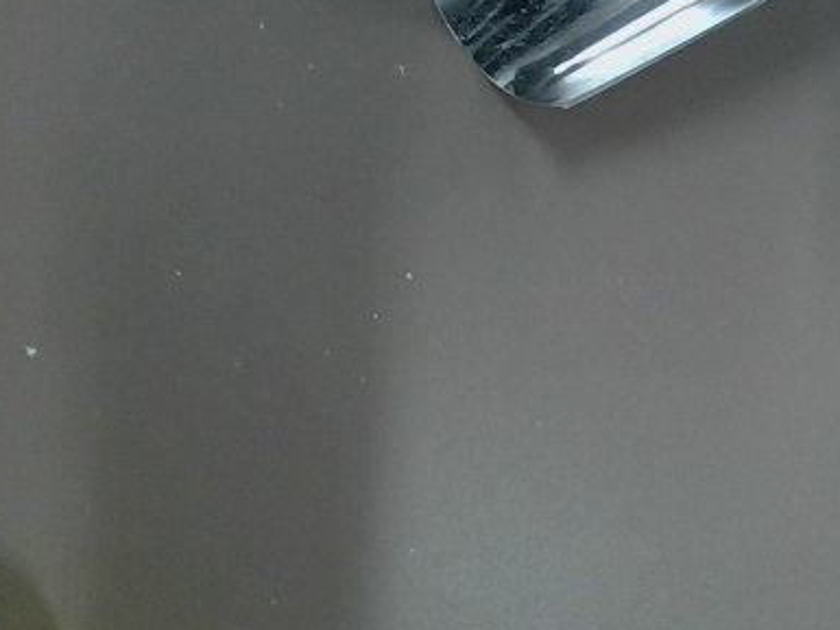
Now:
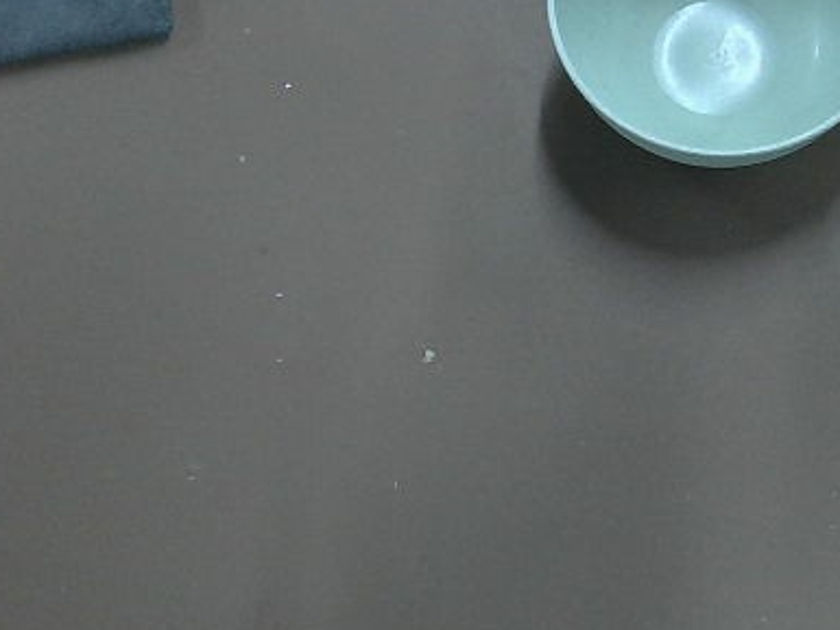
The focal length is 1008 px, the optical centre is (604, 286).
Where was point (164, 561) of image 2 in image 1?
out of view
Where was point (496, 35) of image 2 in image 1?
out of view
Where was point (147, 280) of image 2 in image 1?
out of view
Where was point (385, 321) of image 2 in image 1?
out of view
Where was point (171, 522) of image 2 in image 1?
out of view
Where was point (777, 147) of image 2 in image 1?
out of view
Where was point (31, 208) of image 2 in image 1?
out of view
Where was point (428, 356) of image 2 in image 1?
out of view
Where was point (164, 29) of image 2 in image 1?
out of view
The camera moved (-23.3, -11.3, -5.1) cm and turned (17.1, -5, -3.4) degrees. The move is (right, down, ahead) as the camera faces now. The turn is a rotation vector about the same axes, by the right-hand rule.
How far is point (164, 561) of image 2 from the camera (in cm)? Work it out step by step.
Match in image 1: out of view, so can't triangulate
Depth by eye ≈ 39.7 cm
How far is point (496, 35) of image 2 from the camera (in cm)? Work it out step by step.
Match in image 1: out of view, so can't triangulate
Depth by eye ≈ 44.3 cm
